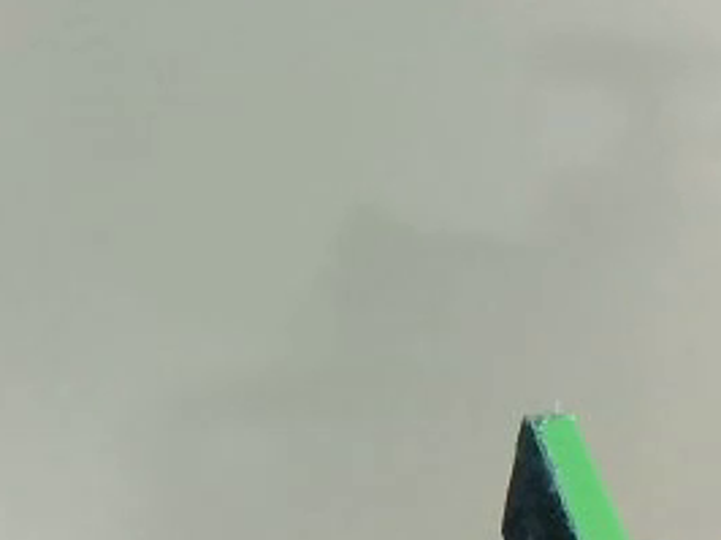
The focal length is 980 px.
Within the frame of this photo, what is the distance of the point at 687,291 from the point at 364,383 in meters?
0.157

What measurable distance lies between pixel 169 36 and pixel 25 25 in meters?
0.055

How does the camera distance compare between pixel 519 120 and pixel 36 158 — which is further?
pixel 519 120

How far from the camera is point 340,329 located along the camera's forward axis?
1.318 ft

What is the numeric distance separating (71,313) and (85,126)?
0.245 ft

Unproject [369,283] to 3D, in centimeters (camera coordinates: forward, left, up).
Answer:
(40.0, -0.4, -0.6)

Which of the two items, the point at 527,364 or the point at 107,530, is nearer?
the point at 107,530

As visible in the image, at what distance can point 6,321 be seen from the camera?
368mm

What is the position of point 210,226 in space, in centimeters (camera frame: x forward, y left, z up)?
(37.8, 5.8, 1.7)

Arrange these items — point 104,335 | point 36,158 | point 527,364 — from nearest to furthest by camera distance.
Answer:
point 36,158
point 104,335
point 527,364

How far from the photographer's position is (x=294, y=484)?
41.5 cm

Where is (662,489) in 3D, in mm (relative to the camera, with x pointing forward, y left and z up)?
(466, -152, -110)

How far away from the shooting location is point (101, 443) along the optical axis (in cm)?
39.0

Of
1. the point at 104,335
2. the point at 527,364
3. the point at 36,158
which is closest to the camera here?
the point at 36,158

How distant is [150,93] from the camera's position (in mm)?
359

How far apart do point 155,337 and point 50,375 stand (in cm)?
4.6

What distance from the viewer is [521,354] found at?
0.426 metres

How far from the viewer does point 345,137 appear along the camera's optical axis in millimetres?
382

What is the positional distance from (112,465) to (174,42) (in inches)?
6.90

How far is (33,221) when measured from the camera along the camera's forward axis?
36.0 centimetres

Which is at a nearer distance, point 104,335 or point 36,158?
point 36,158

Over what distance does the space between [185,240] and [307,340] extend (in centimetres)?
6.6

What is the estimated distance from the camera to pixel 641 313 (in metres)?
0.436
